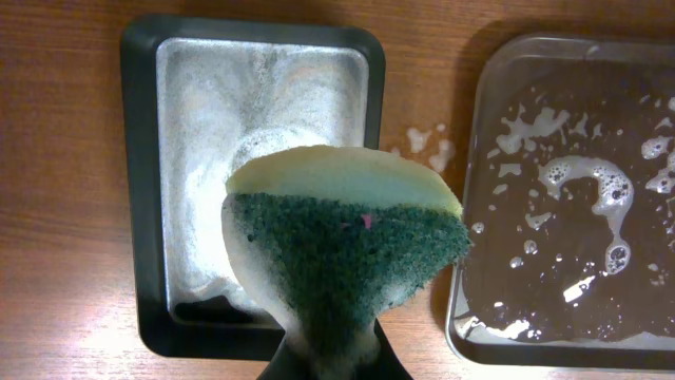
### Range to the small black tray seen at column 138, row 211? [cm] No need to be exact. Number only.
27

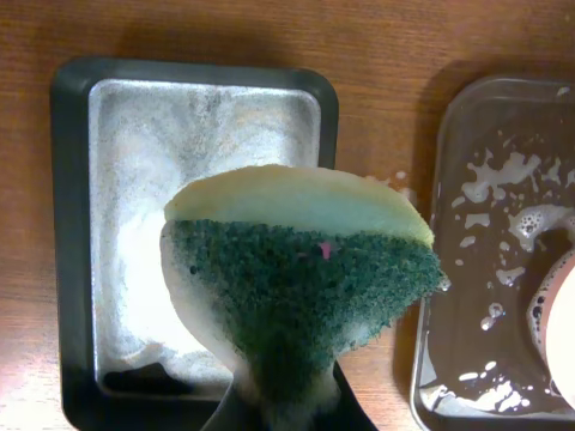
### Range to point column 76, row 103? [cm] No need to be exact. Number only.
27

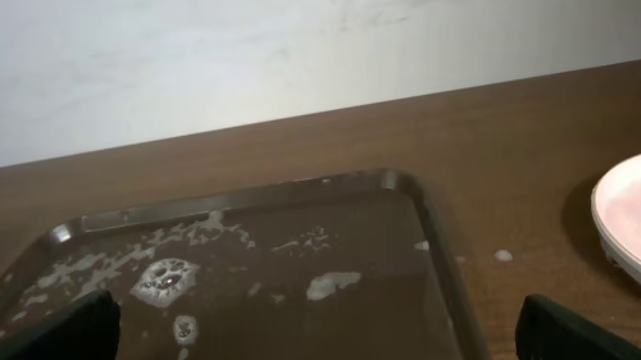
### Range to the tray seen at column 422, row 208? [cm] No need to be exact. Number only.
38

